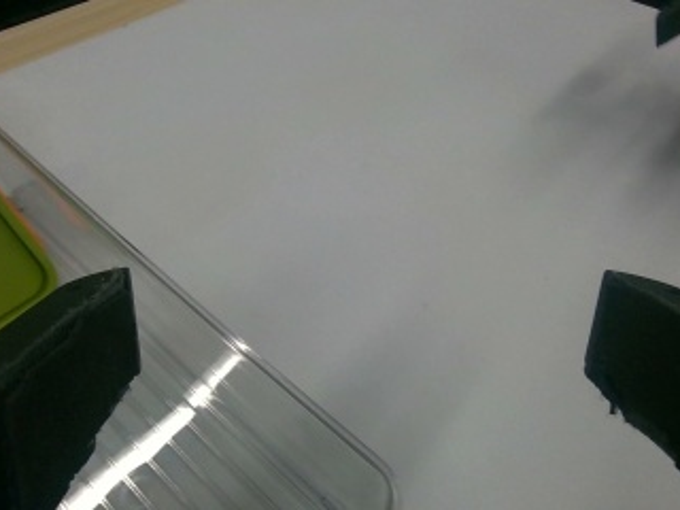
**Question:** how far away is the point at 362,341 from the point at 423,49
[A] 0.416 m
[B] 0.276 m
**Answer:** [B] 0.276 m

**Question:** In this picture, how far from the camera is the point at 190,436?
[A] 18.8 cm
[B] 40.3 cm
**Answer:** [A] 18.8 cm

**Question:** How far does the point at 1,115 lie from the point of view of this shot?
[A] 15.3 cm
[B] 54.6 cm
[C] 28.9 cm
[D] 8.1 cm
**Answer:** [C] 28.9 cm

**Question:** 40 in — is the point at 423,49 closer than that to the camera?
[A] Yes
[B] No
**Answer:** [A] Yes

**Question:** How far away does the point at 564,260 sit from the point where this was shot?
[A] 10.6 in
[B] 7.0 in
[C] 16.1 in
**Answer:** [A] 10.6 in

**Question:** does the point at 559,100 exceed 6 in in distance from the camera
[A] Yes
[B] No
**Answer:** [A] Yes

